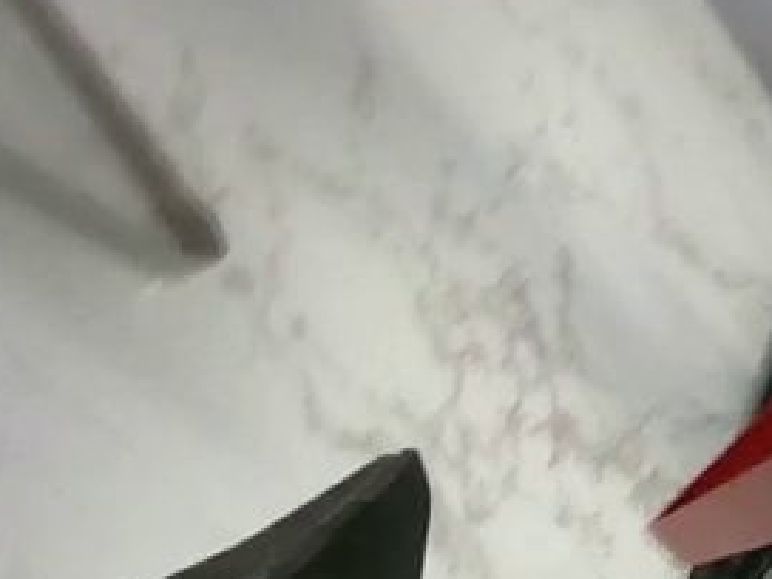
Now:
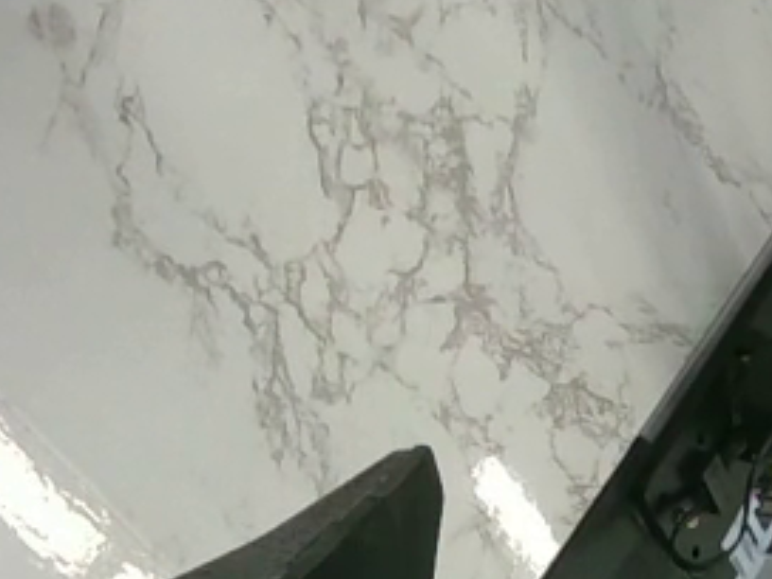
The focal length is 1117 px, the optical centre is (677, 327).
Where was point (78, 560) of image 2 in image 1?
out of view
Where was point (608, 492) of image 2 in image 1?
[701, 562]
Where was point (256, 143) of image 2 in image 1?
[387, 333]
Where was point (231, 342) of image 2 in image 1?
hidden
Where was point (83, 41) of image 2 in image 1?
[260, 286]
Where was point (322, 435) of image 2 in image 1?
[479, 550]
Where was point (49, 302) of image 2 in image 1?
[277, 480]
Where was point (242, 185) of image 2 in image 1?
[384, 367]
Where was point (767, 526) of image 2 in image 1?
out of view
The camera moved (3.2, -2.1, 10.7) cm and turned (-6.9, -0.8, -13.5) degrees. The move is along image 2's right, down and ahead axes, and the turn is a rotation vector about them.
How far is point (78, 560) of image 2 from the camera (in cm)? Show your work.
In image 1: out of view, so can't triangulate
Estimated depth ≈ 32.3 cm
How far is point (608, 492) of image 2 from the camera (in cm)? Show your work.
In image 1: (701, 562)
Lens distortion: small
With the camera's turn undone = (701, 562) rotated by (6.9, 0.8, 13.5) degrees = (677, 427)
Disparity in x = 677 − 608 = 69 px
Pixels from centre = 677 − 677 = 0 px
Depth = (focal length × move right − pixels from centre × move ahead) ÷ disparity = (1117 × 3.2 − 0 × 10.7) ÷ 69 = (3574.4 − 0) ÷ 69 = 3574.4 ÷ 69 = 51.8 cm
